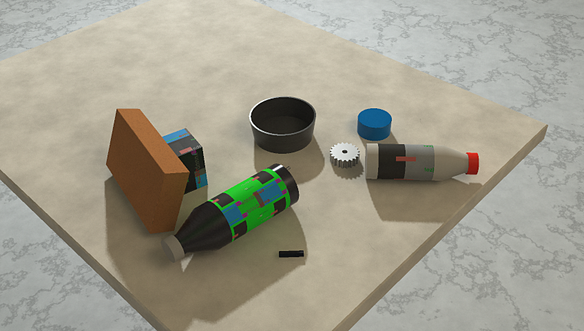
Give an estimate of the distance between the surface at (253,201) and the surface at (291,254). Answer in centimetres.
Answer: 7.8 centimetres
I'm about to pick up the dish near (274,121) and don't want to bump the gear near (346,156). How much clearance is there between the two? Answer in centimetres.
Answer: 3.8 centimetres
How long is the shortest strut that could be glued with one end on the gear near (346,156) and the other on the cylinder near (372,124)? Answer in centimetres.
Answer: 3.5 centimetres
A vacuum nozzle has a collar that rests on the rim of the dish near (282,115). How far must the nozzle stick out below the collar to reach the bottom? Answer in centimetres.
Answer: 3.3 centimetres
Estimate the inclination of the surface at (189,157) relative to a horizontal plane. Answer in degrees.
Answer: 90°
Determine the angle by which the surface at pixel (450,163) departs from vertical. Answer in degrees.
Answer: 35°
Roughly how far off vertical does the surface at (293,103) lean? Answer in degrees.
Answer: 7°
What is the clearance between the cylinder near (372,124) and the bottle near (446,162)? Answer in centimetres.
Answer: 5.1 centimetres
